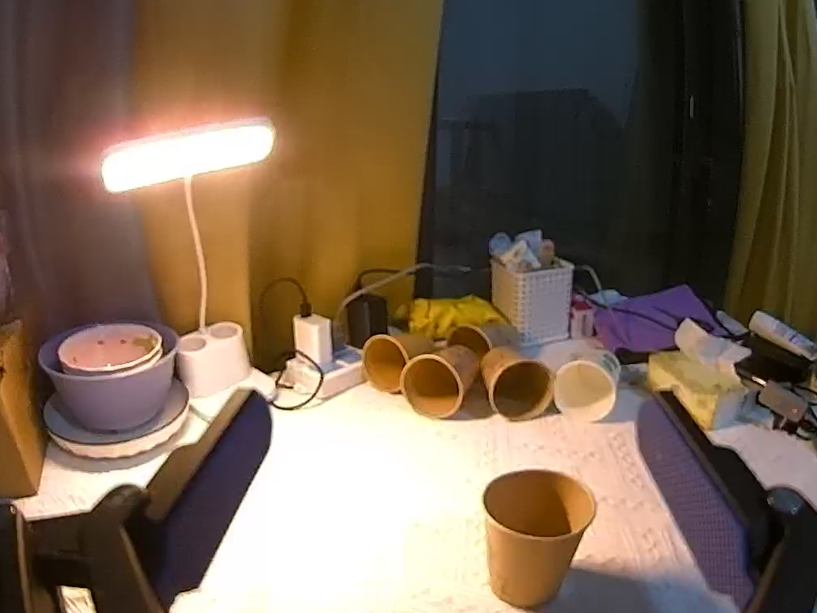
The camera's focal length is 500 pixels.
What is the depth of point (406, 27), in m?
0.603
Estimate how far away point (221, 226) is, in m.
0.520
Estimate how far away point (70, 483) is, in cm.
33.8
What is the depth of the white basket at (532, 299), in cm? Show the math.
Actual size ≈ 11.8 cm
Opposite edges: (493, 301), (570, 300)
Apparent size = √((570 − 493)² + (301 − 300)²) = 77 px
Depth = focal length × actual size / apparent size = 500 × 11.8 / 77 = 76.6 cm
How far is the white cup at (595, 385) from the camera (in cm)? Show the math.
Actual size ≈ 7.4 cm
Opposite edges: (553, 381), (618, 388)
Apparent size = √((618 − 553)² + (388 − 381)²) = 65 px
Depth = focal length × actual size / apparent size = 500 × 7.4 / 65 = 56.9 cm
